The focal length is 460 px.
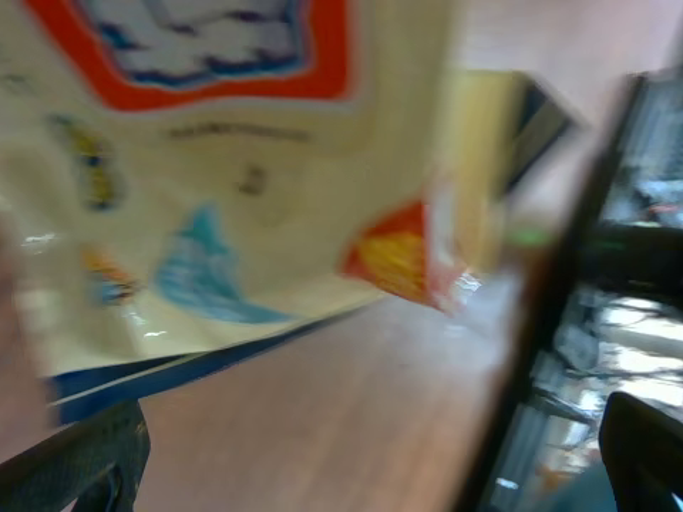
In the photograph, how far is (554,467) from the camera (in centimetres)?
37.0

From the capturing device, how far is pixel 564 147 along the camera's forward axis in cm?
36.1

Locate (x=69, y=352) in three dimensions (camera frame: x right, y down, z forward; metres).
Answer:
(-0.103, 0.036, 0.182)

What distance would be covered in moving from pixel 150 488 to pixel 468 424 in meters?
0.219

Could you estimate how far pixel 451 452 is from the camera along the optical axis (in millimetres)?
326

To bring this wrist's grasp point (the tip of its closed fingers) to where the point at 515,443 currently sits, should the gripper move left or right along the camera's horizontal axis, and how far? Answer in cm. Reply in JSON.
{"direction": "right", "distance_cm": 12.9}

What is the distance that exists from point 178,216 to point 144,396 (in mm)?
77

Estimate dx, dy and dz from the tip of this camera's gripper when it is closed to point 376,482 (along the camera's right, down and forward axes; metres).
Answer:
(0.016, 0.107, 0.190)

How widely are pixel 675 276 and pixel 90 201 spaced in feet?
1.207

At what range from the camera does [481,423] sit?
343mm

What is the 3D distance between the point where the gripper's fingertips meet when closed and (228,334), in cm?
13.5

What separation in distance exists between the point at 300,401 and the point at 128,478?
15.9 centimetres

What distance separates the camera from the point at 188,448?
214 millimetres

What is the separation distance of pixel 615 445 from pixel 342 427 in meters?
0.195

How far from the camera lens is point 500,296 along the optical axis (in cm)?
33.7

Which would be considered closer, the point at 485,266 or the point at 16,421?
the point at 16,421

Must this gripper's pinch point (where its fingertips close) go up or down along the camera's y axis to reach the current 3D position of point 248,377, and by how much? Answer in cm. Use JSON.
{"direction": "down", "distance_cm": 2.5}

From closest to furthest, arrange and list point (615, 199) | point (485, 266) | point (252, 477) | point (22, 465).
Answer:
1. point (22, 465)
2. point (252, 477)
3. point (485, 266)
4. point (615, 199)

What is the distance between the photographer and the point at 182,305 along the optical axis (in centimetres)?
20.4

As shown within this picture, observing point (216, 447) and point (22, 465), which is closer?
point (22, 465)

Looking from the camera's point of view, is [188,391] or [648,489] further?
[188,391]

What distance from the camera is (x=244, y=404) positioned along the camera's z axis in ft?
0.744

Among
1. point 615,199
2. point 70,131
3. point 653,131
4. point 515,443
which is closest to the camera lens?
point 70,131

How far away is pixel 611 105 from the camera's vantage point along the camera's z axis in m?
0.402

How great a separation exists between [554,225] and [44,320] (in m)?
0.346

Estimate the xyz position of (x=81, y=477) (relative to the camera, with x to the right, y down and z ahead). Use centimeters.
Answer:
(-4.2, 3.6, 7.8)

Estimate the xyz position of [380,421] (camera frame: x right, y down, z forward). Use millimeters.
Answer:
(24, 101, 281)
